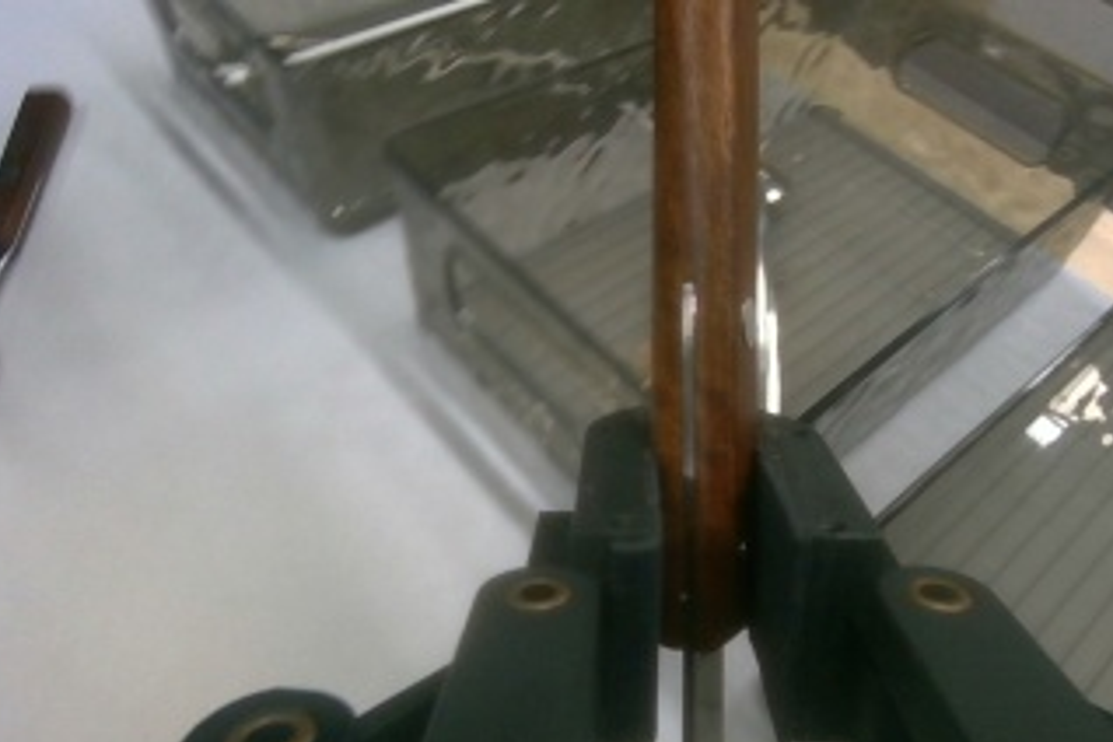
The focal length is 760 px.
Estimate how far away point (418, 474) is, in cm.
25.3
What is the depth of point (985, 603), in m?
0.07
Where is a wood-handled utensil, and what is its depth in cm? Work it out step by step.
Pixel: (701, 264)
Opposite edges: (652, 420), (754, 420)
Apparent size = 754 - 652 = 102 px
Physical size ≈ 1.2 cm
Depth = focal length · physical size / apparent size = 760 · 1.2 / 102 = 8.9 cm
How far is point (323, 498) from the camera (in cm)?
24.4
